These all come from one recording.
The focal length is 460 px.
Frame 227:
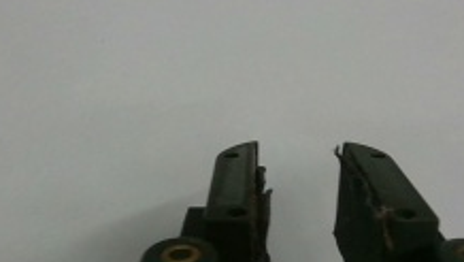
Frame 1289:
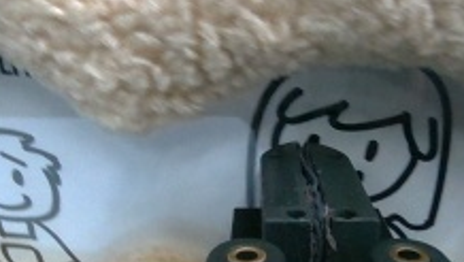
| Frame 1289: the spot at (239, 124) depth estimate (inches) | 5.0 |
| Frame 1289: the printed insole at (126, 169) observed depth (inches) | 5.6 |
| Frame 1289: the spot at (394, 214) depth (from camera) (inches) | 5.2 |
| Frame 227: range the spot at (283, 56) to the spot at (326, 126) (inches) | 1.5 |
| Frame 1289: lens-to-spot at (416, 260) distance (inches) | 2.9 |
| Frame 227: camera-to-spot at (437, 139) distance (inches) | 6.6 |
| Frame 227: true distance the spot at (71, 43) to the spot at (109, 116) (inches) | 1.6 |
